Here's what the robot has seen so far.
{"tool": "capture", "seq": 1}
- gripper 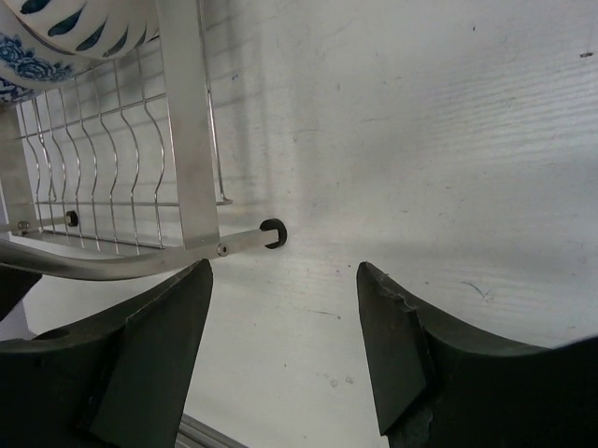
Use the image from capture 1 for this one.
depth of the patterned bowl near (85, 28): 21.6 cm
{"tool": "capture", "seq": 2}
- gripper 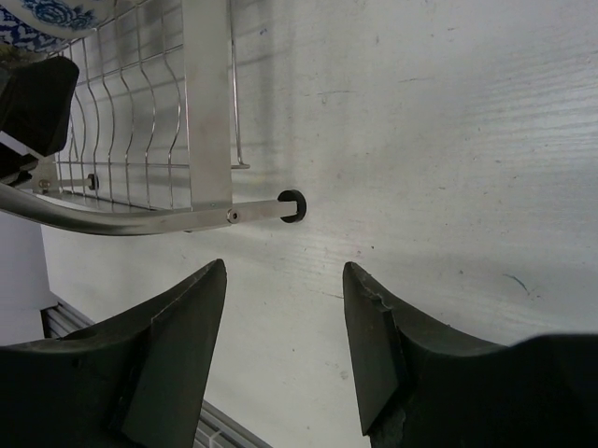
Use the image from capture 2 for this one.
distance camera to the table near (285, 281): 28.2 cm
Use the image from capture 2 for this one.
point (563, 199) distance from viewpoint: 15.7 cm
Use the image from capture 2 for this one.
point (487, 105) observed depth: 17.2 cm
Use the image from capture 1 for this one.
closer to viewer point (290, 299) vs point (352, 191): point (352, 191)
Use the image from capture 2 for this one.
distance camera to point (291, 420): 29.9 cm
